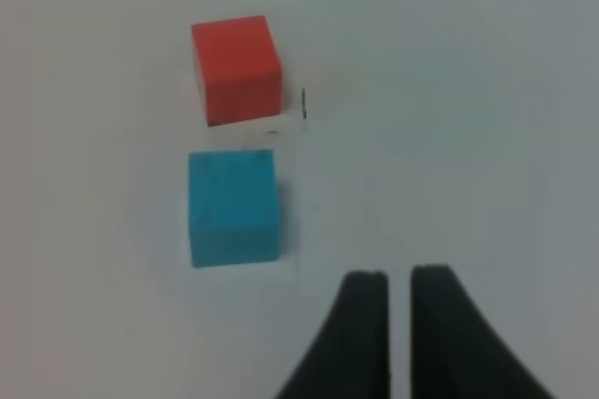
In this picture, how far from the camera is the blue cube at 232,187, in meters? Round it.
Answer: Roughly 0.36m from the viewpoint.
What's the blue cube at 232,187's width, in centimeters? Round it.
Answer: Around 4cm, I'd say.
